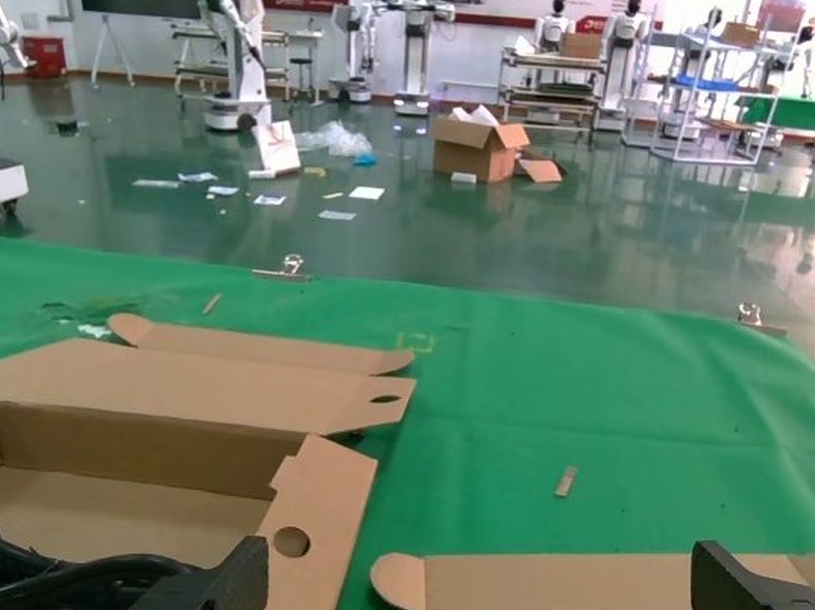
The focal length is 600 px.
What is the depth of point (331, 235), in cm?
300.9
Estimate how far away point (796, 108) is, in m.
4.490
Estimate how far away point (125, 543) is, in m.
0.362
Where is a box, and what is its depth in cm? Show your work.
Pixel: (578, 44)
Endpoints: (560, 46), (601, 46)
Size in pixels = 601 - 560 = 41 px
Physical size ~ 34.9 cm
Depth = focal length * physical size / size in pixels = 600 * 34.9 / 41 = 510.7 cm
